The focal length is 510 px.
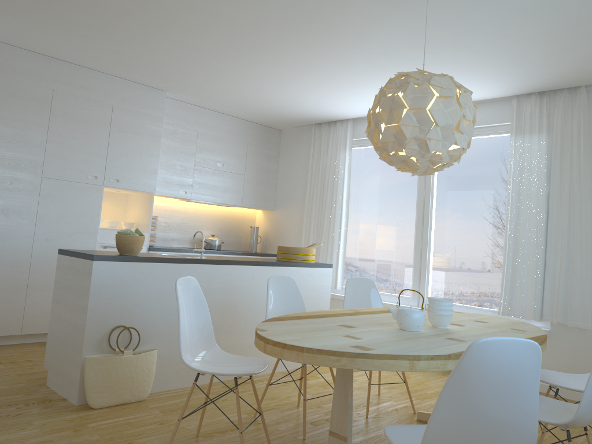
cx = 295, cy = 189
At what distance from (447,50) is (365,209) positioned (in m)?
2.63

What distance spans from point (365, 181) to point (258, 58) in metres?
2.39

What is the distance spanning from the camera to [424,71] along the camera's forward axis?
118 inches

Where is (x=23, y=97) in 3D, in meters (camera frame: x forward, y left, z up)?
(4.71, 2.50, 0.85)

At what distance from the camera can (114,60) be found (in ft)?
15.9

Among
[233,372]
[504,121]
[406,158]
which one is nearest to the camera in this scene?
[233,372]

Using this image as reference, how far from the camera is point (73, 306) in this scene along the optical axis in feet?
11.3

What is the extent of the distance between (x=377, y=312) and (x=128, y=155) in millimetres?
3337

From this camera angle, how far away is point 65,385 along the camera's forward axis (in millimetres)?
3374

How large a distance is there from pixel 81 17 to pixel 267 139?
3.53 meters

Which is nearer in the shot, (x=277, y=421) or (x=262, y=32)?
(x=277, y=421)

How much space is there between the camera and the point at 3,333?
4.56m

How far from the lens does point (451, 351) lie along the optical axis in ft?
7.15

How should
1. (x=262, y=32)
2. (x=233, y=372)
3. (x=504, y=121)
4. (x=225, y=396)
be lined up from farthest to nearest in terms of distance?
(x=504, y=121) → (x=262, y=32) → (x=225, y=396) → (x=233, y=372)

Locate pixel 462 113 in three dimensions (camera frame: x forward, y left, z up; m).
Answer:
(2.79, -0.91, 0.42)

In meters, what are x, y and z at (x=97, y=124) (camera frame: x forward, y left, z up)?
(5.20, 2.02, 0.66)

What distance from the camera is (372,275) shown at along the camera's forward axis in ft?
19.8

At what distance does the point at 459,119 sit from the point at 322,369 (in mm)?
2851

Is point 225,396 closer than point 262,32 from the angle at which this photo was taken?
Yes

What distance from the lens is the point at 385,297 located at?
5816 millimetres

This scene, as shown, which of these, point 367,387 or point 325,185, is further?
point 325,185

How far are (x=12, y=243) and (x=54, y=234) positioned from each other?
0.37 metres

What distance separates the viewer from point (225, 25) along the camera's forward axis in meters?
3.82
